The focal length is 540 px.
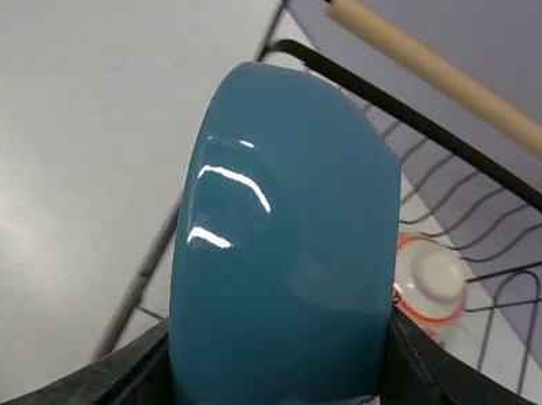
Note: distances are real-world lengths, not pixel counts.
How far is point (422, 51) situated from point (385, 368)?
0.287 meters

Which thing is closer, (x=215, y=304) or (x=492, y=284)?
(x=215, y=304)

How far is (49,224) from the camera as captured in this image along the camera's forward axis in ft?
1.449

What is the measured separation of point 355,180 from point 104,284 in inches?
14.28

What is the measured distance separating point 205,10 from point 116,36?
95mm

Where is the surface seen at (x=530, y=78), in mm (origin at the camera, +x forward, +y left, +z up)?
(408, -200, 96)

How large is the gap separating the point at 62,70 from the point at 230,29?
168 mm

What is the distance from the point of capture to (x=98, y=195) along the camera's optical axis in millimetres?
462

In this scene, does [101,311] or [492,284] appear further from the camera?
[492,284]

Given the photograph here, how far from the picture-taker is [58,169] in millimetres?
459

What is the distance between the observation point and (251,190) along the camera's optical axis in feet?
0.354

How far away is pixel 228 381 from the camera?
4.21 inches

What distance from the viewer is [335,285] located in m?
0.110

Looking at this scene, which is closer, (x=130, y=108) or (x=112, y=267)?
(x=112, y=267)

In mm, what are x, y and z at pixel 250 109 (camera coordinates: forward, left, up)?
(117, 4, 20)

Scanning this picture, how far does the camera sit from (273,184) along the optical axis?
0.357 feet

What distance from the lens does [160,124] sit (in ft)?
1.645

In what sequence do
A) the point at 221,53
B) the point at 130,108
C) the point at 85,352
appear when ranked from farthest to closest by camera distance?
the point at 221,53, the point at 130,108, the point at 85,352

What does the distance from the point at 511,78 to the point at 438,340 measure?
251mm

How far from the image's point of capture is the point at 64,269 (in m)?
0.433

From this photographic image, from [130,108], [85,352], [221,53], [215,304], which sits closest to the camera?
[215,304]

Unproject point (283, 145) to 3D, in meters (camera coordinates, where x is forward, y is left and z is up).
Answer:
(0.114, -0.003, 0.012)

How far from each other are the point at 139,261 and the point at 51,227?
0.074 metres
